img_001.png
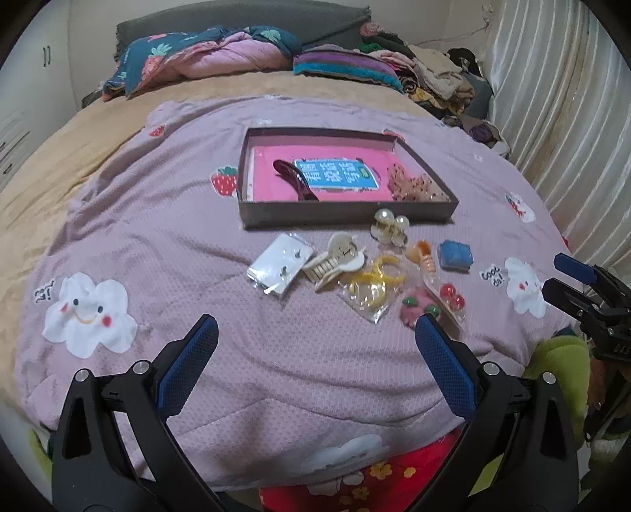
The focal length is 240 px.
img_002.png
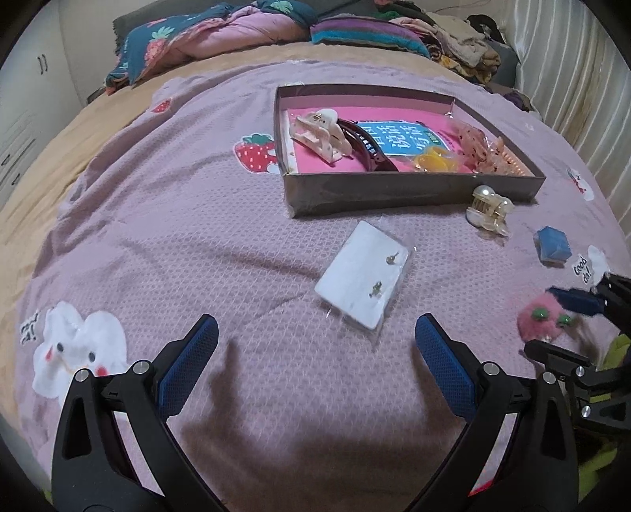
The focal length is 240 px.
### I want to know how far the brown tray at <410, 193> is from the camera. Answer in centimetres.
~17.5 cm.

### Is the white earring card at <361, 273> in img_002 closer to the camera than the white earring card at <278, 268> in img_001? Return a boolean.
True

